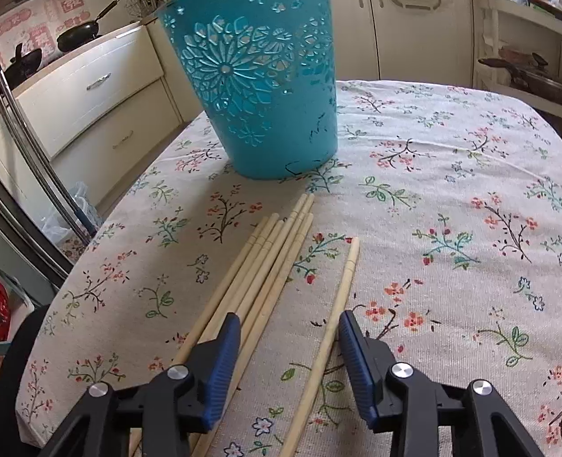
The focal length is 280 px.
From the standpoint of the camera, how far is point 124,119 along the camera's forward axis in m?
1.10

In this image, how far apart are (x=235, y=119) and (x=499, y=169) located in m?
0.21

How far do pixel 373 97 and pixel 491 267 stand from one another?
258 millimetres

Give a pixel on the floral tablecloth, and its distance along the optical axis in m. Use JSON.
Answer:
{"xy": [491, 222], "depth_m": 0.139}

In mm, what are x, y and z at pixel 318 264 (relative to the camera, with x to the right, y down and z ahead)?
(21, 20, 151)

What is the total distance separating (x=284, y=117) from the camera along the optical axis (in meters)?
0.18

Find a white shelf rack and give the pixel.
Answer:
[531,42]

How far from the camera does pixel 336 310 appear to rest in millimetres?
127

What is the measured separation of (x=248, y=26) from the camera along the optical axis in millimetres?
125

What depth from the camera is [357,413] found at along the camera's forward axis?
91 mm

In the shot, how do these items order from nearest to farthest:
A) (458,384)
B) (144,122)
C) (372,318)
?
(458,384)
(372,318)
(144,122)

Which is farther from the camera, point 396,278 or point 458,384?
point 396,278

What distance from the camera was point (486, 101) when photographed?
0.836 feet

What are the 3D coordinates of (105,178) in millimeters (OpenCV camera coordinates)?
(-819, -252, 1086)

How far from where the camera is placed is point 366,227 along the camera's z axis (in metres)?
0.16

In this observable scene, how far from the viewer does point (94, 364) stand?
0.13 metres

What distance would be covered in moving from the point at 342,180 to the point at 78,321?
0.23m

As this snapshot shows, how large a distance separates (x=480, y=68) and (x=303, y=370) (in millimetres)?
908

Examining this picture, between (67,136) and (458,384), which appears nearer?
(458,384)

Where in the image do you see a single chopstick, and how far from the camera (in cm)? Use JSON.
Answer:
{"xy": [321, 351], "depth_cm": 11.5}
